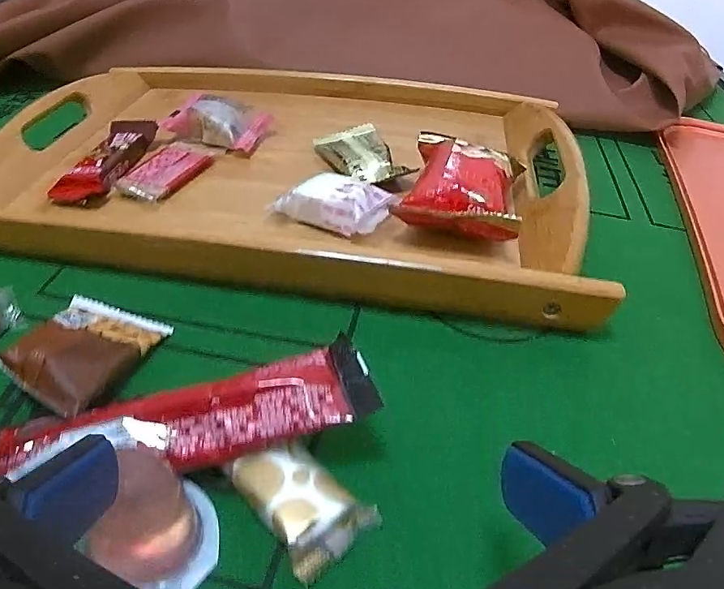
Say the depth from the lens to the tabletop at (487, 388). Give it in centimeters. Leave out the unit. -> 23.9
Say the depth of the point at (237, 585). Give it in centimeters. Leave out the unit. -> 16.6
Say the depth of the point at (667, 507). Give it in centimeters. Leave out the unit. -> 8.2
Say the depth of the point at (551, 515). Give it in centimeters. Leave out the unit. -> 11.1
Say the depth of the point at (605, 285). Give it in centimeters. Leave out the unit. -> 25.1
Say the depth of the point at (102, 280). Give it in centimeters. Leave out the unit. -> 28.3
